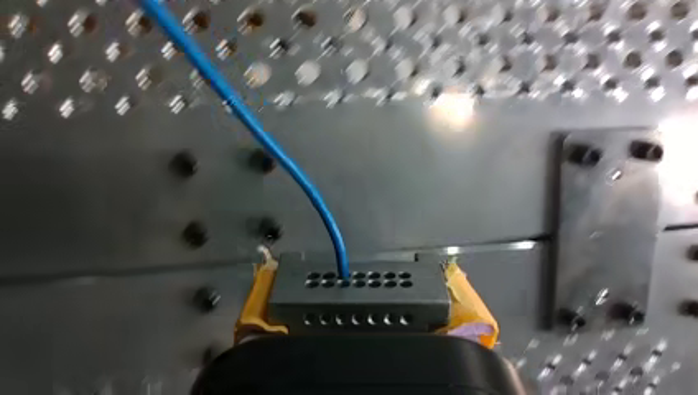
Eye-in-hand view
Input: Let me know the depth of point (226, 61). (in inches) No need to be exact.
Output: I'd estimate 8 in.
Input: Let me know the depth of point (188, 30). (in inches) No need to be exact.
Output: I'd estimate 7 in.
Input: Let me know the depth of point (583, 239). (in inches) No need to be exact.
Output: I'd estimate 9 in.
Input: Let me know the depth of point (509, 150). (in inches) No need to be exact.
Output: I'd estimate 9 in.
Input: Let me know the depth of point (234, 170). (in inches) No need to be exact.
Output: I'd estimate 8 in.
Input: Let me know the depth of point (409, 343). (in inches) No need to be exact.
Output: I'd estimate 3 in.
